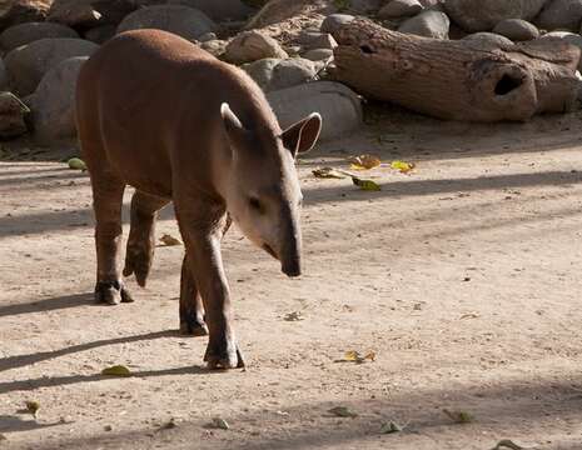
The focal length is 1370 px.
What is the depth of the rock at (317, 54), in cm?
1590.6
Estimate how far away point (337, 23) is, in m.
16.109
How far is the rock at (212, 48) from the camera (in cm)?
1639.1
